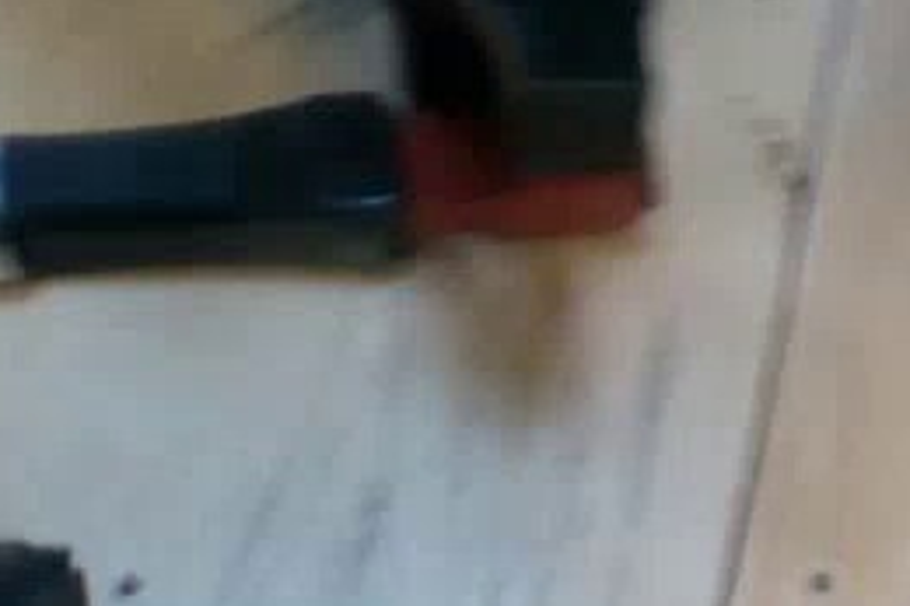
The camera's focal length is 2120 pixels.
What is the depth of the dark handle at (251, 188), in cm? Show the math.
True span ≈ 6.8 cm
Opposite edges: (9, 209), (400, 176)
Apparent span = √((400 - 9)² + (209 - 176)²) = 392 px
Depth = focal length · true span / apparent span = 2120 · 6.8 / 392 = 36.8 cm
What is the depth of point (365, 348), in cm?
39.2
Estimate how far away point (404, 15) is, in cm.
37.7
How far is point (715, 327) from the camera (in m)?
0.40
